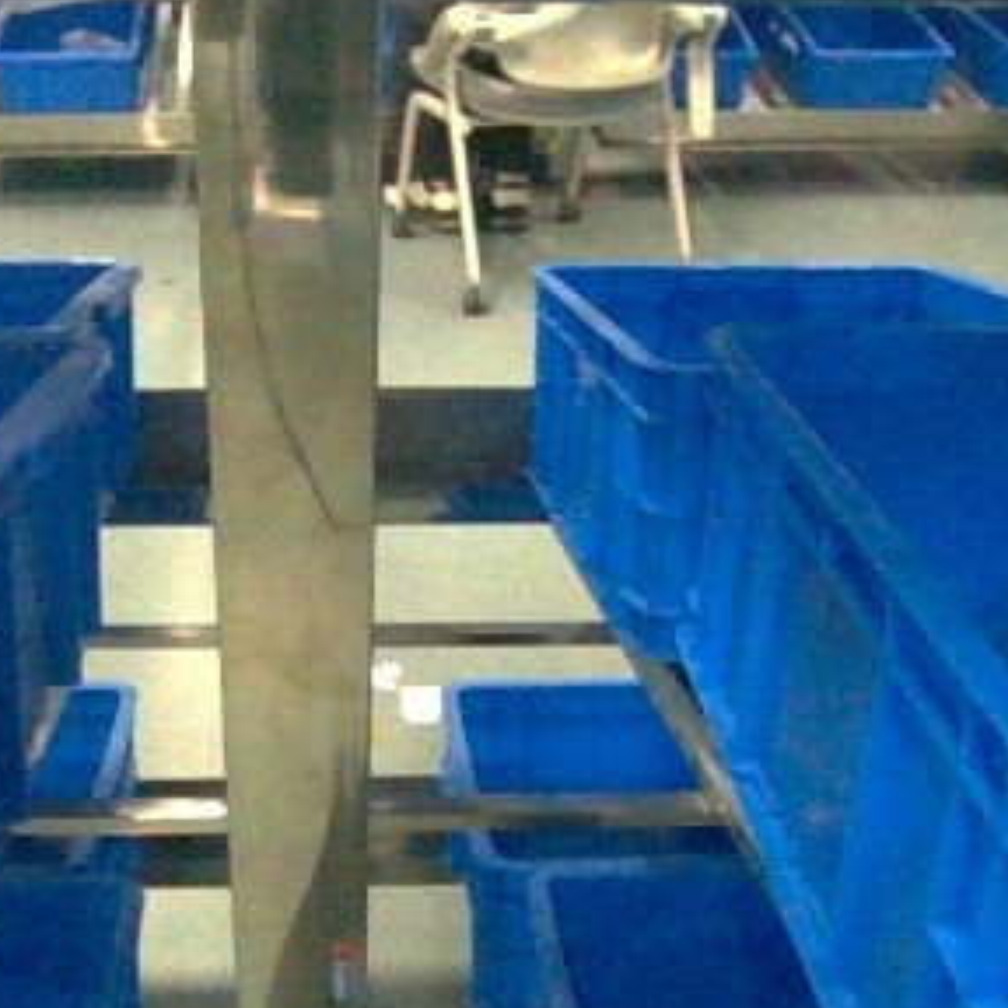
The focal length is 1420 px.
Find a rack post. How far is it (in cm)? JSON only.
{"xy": [288, 554], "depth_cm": 32.9}
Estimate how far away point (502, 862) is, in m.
1.021
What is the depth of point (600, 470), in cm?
86.0
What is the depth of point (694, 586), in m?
0.742
